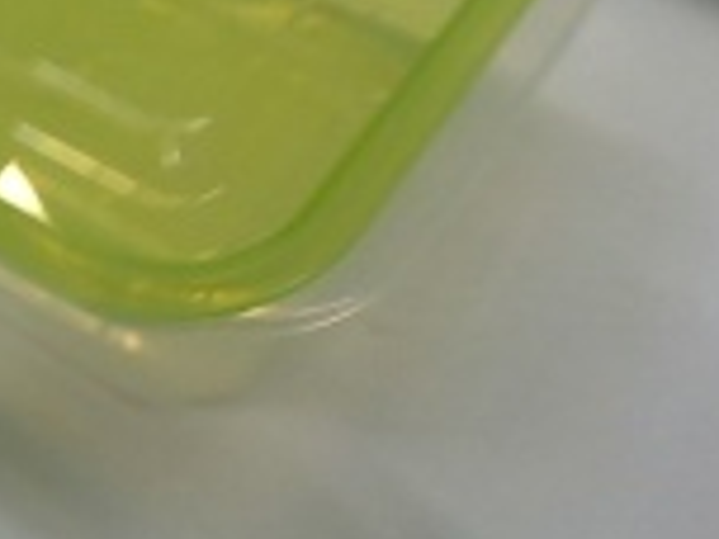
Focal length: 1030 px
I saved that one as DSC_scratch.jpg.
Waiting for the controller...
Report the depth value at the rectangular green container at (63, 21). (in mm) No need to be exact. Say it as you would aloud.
one hundred ninety-six millimetres

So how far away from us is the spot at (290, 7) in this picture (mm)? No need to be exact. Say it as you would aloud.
two hundred one millimetres

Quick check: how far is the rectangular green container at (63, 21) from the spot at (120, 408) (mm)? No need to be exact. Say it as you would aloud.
eighty-four millimetres

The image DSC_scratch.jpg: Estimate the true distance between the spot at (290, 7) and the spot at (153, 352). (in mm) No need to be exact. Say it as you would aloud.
seventy-nine millimetres

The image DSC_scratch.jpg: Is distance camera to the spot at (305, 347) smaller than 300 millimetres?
yes

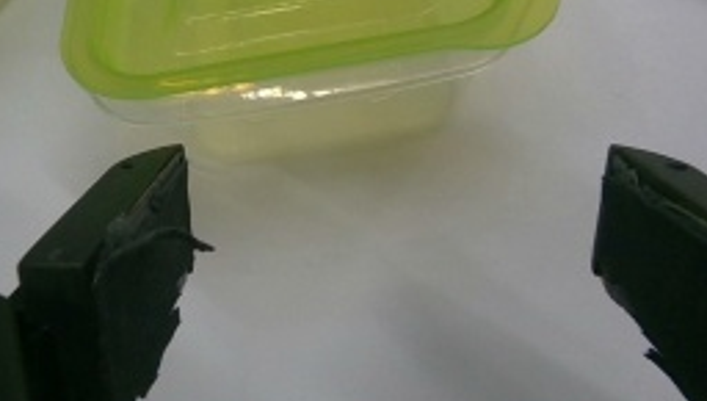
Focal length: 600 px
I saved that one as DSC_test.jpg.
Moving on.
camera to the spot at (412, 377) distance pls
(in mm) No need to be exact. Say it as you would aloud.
one hundred forty-five millimetres

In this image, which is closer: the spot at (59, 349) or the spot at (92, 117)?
the spot at (59, 349)

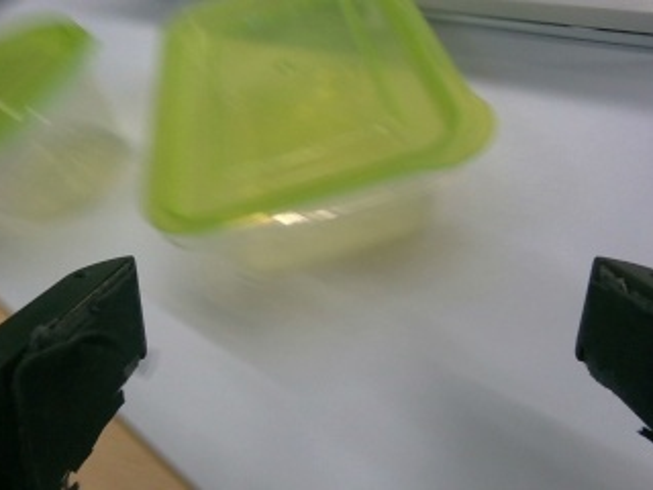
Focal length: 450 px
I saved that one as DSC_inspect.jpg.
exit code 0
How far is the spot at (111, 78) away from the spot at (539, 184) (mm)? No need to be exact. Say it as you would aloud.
two hundred seventy-seven millimetres

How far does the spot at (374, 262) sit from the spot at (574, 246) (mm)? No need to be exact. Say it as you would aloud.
seventy-one millimetres

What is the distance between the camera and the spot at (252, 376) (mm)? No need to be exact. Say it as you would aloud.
one hundred fifty-nine millimetres

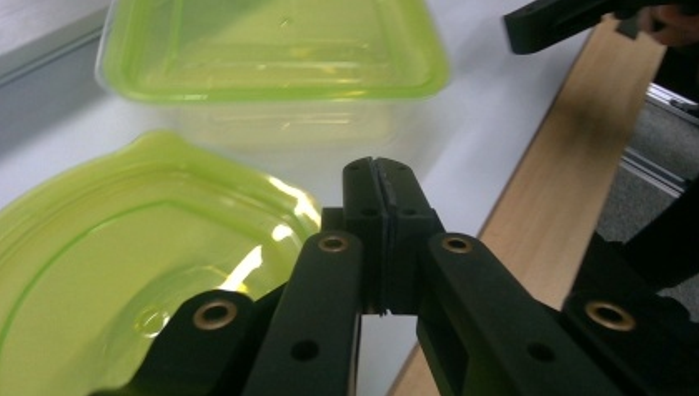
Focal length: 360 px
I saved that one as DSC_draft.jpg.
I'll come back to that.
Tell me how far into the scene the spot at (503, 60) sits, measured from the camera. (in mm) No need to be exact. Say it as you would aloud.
two hundred sixty-four millimetres

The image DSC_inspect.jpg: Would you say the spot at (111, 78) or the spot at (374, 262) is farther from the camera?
the spot at (111, 78)

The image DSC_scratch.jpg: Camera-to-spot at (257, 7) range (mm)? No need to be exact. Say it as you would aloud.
two hundred one millimetres

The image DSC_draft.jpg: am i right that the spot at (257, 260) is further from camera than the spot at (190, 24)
no

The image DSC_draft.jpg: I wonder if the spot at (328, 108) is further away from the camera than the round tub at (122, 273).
yes

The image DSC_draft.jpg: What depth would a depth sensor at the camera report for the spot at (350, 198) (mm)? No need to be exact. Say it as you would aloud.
ninety-five millimetres

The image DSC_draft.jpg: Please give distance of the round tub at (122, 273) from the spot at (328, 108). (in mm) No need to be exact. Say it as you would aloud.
one hundred thirty-seven millimetres

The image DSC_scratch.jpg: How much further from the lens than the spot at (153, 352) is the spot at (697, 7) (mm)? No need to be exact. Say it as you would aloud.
forty-seven millimetres

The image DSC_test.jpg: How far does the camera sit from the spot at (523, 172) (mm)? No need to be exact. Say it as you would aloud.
one hundred sixty-eight millimetres

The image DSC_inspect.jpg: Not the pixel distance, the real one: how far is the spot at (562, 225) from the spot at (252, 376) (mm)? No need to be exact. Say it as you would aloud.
one hundred twenty-six millimetres

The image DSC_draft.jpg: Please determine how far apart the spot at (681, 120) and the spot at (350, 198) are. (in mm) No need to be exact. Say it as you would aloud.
one thousand six hundred fifty-seven millimetres

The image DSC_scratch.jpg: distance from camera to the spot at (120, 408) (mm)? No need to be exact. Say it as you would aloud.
one hundred fifty-four millimetres

